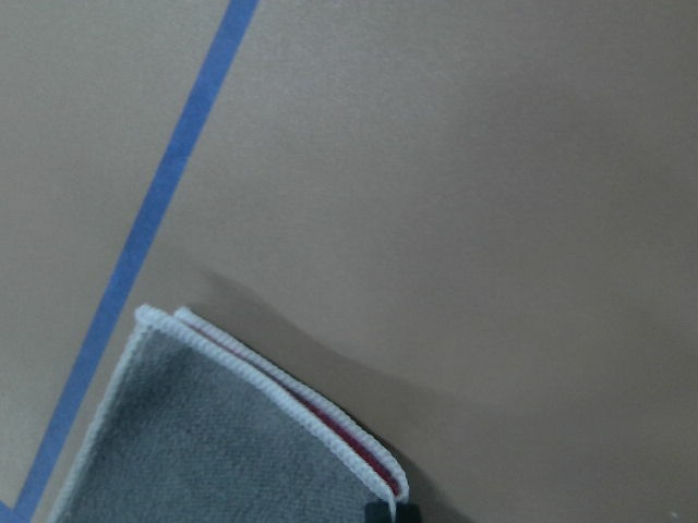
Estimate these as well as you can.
If you stretched a string from pixel (687, 233) straight to pixel (357, 123), how long would it be (centimeters)? No need to be exact. Just the number.
11
Pixel (130, 339): less than 10 centimetres from camera? Yes or no?
No.
what is distance of pixel (536, 259) to the camera
I need it in centimeters. No need to be exact. Just the number.
16
